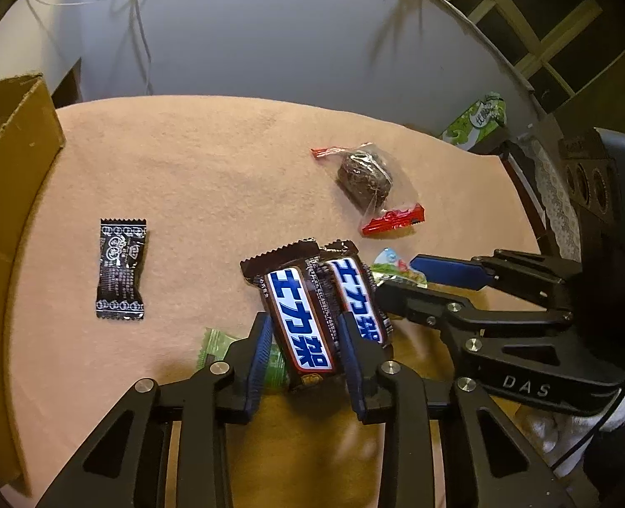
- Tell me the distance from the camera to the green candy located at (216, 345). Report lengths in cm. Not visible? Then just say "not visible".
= 11.4
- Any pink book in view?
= no
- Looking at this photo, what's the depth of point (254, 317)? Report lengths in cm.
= 12.8
